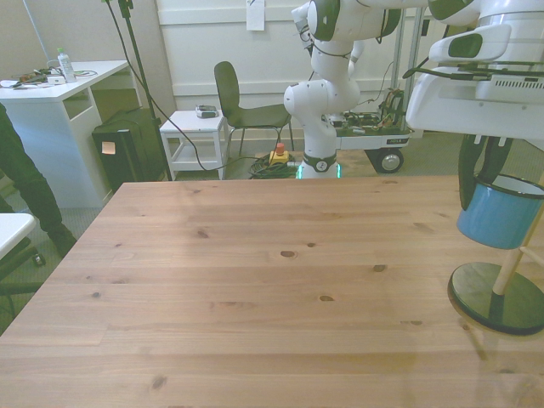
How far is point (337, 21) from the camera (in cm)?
73.6
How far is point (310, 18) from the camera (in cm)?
75.3
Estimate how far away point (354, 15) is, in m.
0.732
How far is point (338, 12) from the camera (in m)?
0.726
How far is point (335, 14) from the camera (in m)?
0.721
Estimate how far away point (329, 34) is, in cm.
75.8
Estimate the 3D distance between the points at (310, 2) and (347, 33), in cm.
10.8
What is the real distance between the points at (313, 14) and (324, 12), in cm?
3.1
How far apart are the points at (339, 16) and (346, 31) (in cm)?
3.7
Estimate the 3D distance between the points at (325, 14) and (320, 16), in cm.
1.0
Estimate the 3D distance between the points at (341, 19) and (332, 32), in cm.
3.2
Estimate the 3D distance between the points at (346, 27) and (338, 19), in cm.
2.7
